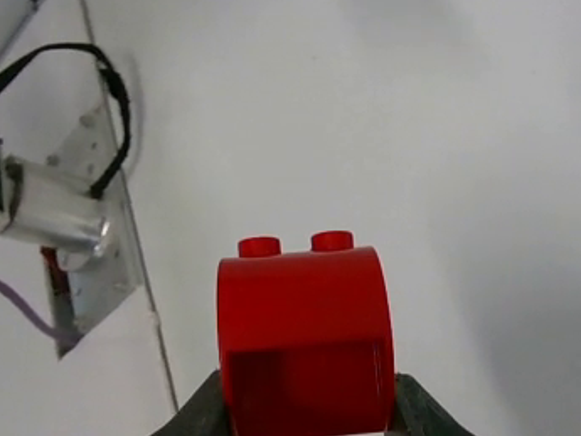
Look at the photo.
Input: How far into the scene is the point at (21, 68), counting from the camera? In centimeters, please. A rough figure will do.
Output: Somewhere near 57 cm.
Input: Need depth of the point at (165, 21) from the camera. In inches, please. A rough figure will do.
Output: Close to 24 in.
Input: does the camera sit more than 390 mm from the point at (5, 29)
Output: Yep.
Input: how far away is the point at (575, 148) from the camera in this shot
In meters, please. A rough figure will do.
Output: Roughly 0.32 m from the viewpoint.
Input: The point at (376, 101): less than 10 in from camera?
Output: Nope.
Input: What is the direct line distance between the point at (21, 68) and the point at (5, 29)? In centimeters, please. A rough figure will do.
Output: Straight line: 30 cm.
